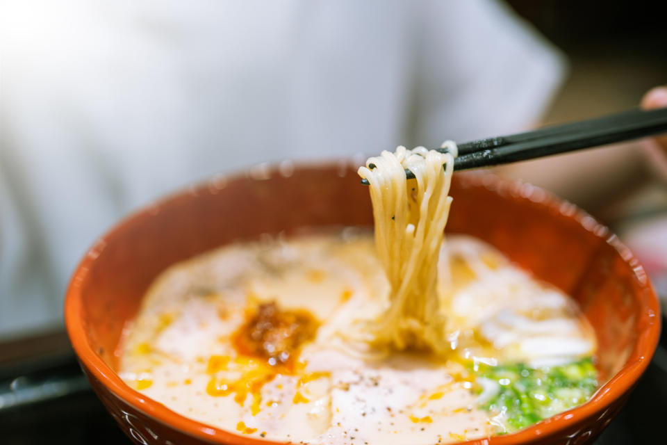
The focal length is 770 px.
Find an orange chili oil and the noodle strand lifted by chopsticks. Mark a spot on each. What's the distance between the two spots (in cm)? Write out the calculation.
Orange chili oil: at (275, 334), depth: about 28.1 cm
Noodle strand lifted by chopsticks: at (410, 243), depth: about 27.1 cm
Offset across the image: about 5.9 cm
Depth offset = 28.1 - 27.1 = 1.0 cm
Distance = sqrt(offset across the image^2 + depth offset^2) = sqrt(5.9^2 + 1.0^2) = 6.0 cm
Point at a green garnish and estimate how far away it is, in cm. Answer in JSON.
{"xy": [533, 391], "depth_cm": 26.0}
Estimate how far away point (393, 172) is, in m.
0.256
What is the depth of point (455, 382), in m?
0.263
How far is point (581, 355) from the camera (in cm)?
27.7
